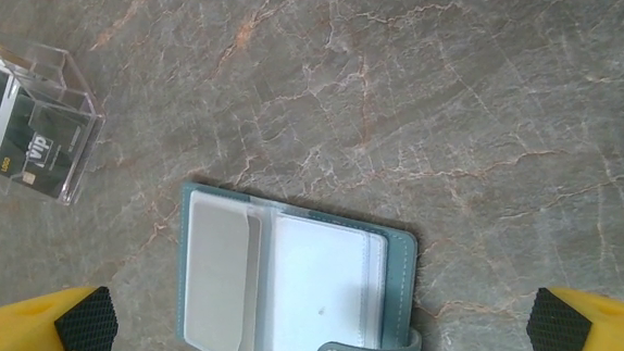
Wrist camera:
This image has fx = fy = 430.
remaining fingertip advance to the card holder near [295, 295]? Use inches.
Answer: approx. 3.6 inches
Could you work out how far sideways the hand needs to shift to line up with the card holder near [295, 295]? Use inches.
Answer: 0.5 inches left
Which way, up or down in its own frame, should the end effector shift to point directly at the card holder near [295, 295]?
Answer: down
